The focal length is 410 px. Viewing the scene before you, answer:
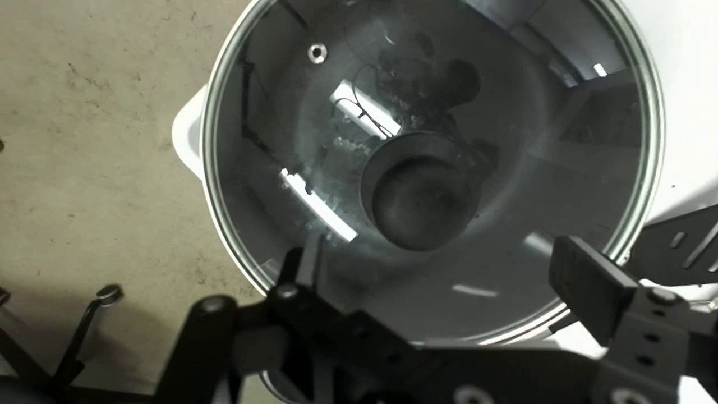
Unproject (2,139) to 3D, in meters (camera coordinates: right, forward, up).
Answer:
(-1.175, 1.350, 0.209)

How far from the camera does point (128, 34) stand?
1.208m

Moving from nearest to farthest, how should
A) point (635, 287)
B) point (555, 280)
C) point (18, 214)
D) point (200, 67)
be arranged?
point (635, 287), point (555, 280), point (200, 67), point (18, 214)

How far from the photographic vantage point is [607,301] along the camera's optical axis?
12.7 centimetres

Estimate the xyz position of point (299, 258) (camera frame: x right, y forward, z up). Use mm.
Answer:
(-21, 139, -19)

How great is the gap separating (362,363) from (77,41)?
4.967ft

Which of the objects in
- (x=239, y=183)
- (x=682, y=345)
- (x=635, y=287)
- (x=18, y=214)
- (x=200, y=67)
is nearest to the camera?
(x=682, y=345)

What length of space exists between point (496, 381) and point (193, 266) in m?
1.504

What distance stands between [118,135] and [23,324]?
0.906m

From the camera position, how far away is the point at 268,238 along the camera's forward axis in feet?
1.030

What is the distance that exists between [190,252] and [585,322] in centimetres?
145.4

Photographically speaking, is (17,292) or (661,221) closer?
(661,221)

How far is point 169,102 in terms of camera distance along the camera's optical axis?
1.267m

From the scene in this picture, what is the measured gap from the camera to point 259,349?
111 millimetres

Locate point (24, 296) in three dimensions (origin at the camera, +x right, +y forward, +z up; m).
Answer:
(-1.268, 1.551, -0.350)

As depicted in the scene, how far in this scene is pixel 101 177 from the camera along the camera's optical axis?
136.3 cm

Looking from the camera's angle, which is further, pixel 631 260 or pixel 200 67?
pixel 200 67

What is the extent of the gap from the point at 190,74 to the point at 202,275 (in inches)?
26.74

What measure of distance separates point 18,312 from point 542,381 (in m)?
2.045

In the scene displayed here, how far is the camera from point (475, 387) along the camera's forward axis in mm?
74

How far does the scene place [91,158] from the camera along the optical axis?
1.346 metres

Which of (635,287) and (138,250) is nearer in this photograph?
(635,287)

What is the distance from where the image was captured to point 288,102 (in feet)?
1.016
